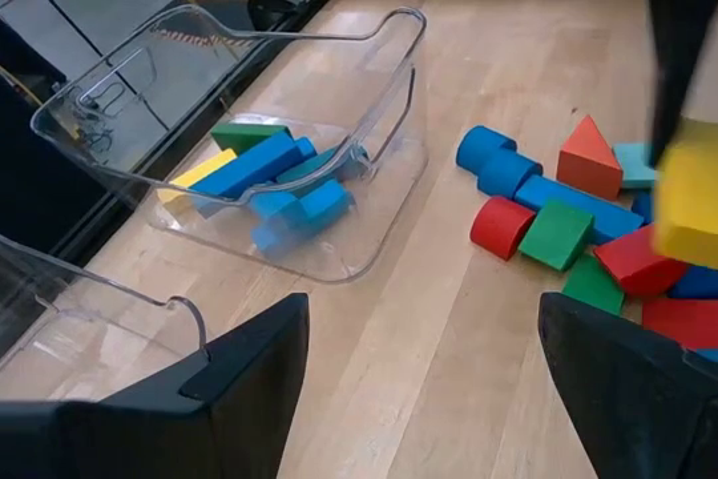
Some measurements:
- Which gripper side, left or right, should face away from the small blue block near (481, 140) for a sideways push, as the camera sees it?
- left
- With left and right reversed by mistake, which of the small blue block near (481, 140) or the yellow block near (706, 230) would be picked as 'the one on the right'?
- the small blue block
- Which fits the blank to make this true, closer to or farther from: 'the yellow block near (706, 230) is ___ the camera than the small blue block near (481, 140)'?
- closer to
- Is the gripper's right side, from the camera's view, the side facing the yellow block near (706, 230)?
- yes
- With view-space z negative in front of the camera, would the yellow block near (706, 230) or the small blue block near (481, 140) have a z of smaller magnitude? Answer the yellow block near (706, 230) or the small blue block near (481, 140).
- the yellow block
